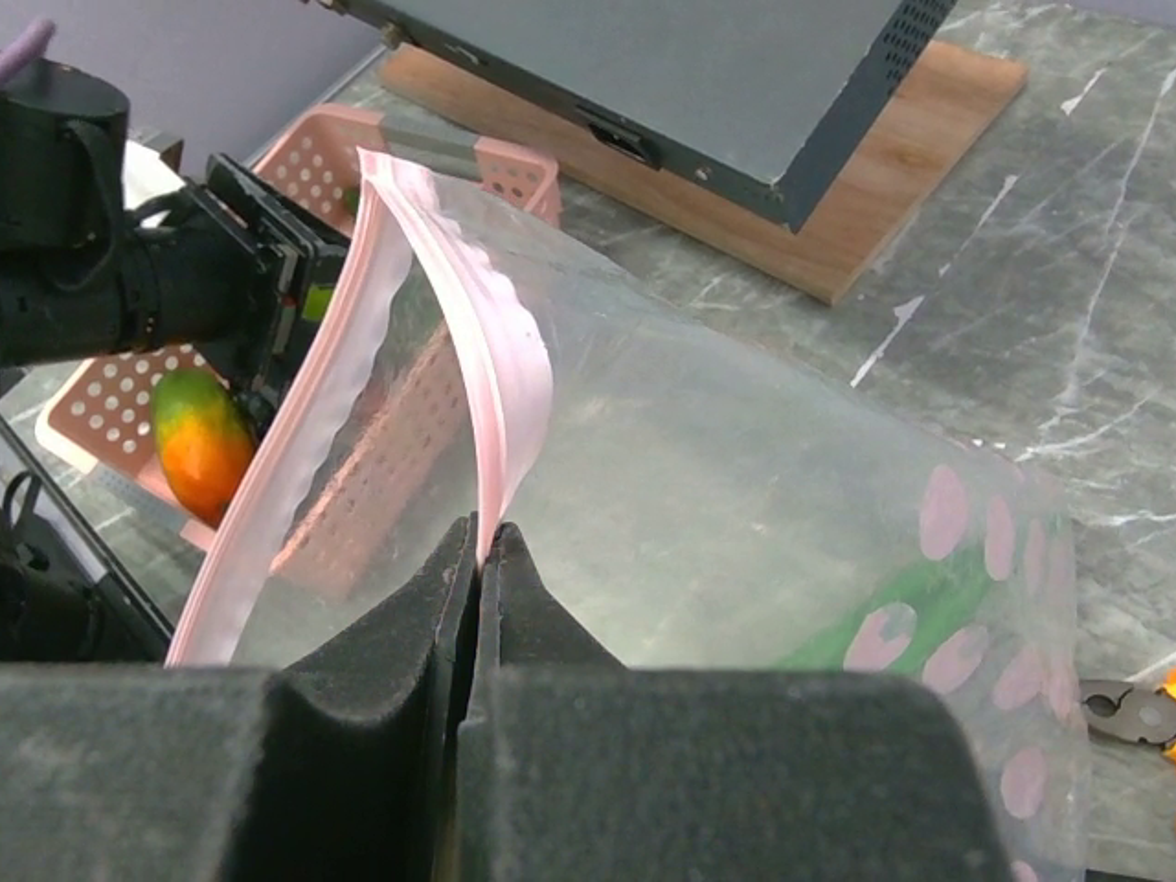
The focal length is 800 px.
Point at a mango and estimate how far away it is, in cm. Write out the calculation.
Location: (206, 445)
Edge pixels: (161, 464), (246, 425)
Size in the image = sqrt((246 - 161)^2 + (464 - 425)^2) = 94 px
Real size: about 5.2 cm
Depth = focal length * real size / size in the image = 800 * 5.2 / 94 = 44.3 cm
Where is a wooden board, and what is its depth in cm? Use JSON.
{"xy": [963, 83], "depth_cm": 51.9}
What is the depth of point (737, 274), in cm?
50.2
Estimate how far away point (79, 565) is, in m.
0.510
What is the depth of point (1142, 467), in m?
0.389
